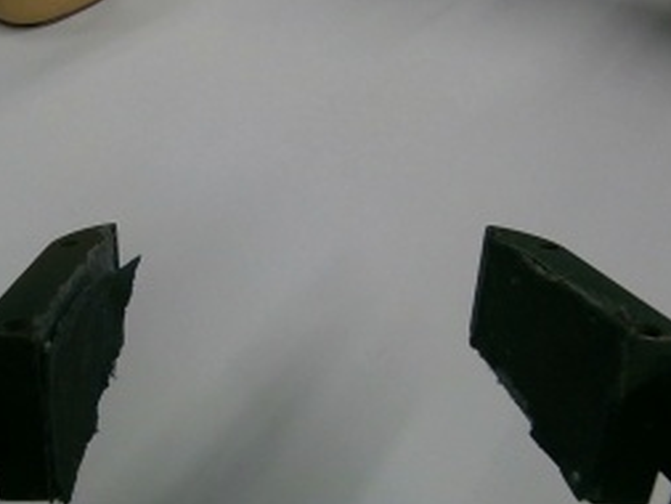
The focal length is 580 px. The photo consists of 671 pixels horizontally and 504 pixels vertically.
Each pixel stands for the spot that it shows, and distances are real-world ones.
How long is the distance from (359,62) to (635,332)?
0.23m

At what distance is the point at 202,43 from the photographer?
0.850 ft

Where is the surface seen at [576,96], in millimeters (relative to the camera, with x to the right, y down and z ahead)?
(121, -79, 310)

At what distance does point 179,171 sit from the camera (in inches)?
8.40

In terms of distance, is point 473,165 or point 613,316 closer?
point 613,316

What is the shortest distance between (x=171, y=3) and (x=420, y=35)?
13.0 centimetres

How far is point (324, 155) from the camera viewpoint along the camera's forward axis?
23.9cm

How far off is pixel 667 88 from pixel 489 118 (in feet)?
0.40

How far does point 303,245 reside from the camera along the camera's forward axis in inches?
8.25

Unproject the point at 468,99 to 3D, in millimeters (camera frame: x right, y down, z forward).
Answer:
(62, -74, 286)

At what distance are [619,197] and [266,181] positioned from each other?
0.16 m

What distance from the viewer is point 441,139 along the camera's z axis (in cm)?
26.4

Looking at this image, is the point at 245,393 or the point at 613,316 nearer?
the point at 613,316

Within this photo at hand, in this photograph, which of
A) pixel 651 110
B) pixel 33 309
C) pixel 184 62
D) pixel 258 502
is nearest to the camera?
pixel 33 309

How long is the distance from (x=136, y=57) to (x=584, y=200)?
0.21 meters

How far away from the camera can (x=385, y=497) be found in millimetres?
168

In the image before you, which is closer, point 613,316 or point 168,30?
point 613,316

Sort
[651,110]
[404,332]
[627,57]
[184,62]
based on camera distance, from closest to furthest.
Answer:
[404,332] → [184,62] → [651,110] → [627,57]

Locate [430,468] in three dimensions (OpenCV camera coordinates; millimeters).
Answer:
(27, 63, 176)

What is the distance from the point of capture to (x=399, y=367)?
193mm

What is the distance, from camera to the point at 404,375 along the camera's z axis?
0.19 m

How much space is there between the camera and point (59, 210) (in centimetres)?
18.9

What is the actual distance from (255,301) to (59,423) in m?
0.12
